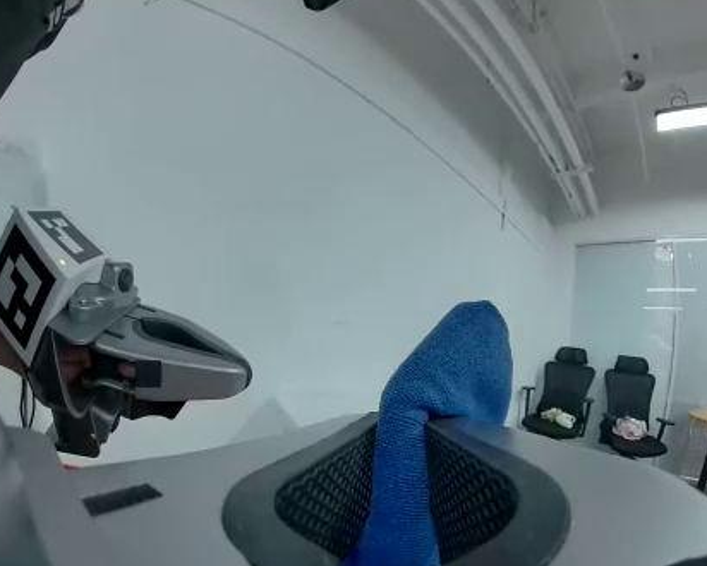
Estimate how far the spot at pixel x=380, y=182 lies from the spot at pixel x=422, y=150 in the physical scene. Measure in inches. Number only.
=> 15.9
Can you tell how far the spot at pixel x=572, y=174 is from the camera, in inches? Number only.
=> 63.0
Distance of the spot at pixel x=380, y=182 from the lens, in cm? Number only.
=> 118.2
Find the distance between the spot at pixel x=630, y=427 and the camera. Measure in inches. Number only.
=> 45.5
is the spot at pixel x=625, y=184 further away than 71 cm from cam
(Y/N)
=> Y
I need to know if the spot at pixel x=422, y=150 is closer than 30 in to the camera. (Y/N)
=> N
